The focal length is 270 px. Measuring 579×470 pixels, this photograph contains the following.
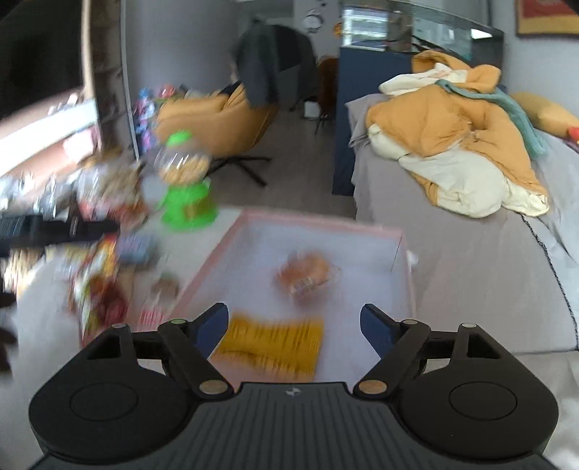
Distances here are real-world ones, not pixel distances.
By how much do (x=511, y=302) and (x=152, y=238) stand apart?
0.649 m

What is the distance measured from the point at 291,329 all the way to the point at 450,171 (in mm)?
626

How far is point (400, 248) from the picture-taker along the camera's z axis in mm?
289

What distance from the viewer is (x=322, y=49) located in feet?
12.019

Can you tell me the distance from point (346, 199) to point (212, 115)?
37.14 inches

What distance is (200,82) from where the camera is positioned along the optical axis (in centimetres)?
320.3

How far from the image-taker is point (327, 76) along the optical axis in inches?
80.77

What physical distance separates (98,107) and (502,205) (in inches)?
110.60

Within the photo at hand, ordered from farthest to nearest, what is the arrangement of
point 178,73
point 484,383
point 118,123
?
point 178,73 > point 118,123 > point 484,383

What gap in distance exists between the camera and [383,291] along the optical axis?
0.306 meters

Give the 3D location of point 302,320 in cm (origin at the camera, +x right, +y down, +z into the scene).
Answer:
(0.9, 7.9, 27.4)

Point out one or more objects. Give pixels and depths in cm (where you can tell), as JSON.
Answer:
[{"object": "yellow snack packet", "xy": [271, 347]}, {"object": "orange quilt", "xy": [452, 152], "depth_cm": 64.0}, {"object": "clear-wrapped round biscuit", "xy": [308, 271]}, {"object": "green candy dispenser", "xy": [186, 184], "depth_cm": 37.8}, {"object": "pink box", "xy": [311, 222], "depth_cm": 31.2}]

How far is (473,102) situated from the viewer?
0.721 meters

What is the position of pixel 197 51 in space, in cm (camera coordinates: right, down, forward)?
(-136.5, -274.0, 291.6)

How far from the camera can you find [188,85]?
3006 millimetres

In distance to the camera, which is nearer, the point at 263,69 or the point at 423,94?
the point at 423,94

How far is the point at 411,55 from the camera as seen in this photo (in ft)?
3.468

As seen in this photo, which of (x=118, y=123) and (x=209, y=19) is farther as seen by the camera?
(x=209, y=19)
